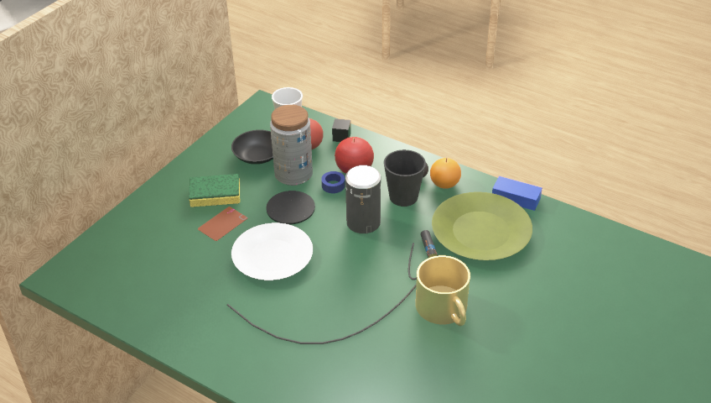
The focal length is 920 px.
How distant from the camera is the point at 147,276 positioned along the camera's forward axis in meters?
1.699

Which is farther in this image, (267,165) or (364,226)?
(267,165)

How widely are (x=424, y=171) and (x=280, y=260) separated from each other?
363 mm

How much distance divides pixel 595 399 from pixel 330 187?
67.1cm

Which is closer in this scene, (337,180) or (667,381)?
(667,381)

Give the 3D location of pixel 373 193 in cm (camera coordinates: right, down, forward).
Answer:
(3.3, -1.5, 171.3)

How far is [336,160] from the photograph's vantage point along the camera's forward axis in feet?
6.184

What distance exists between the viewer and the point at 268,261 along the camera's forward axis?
1.720 metres

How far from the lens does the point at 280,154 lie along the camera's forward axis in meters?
1.835

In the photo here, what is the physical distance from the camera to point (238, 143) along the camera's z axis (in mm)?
1967

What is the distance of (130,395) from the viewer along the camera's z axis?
2.283m

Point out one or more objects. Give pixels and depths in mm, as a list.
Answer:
- bowl (253, 147): 1979 mm
- card (222, 223): 1804 mm

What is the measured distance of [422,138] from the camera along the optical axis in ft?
10.031

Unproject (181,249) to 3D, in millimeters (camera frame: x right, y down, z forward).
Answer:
(-330, 91, 1751)

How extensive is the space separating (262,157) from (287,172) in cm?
11.5

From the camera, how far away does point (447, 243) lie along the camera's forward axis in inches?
68.30

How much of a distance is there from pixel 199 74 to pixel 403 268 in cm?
69.7

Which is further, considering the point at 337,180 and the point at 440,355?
the point at 337,180
